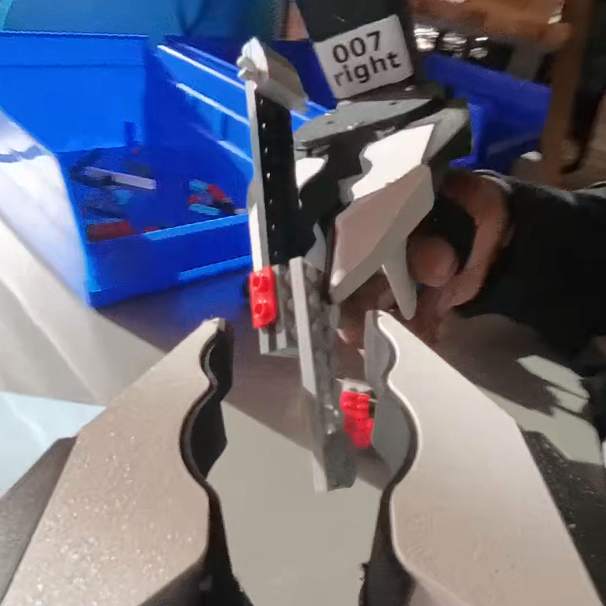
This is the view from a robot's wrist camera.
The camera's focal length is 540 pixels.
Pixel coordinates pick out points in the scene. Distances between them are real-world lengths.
Between the point at (86,218) and the point at (602,489), the distance is 424 mm.
The range from the camera to the point at (485,7) is 1592 mm.
The point at (156,548) is at a depth of 69 mm.
The nearer to the camera, of the point at (86,218) and the point at (226,326), is the point at (226,326).
Along the camera's viewing axis, the point at (339,442) is 145 mm out.
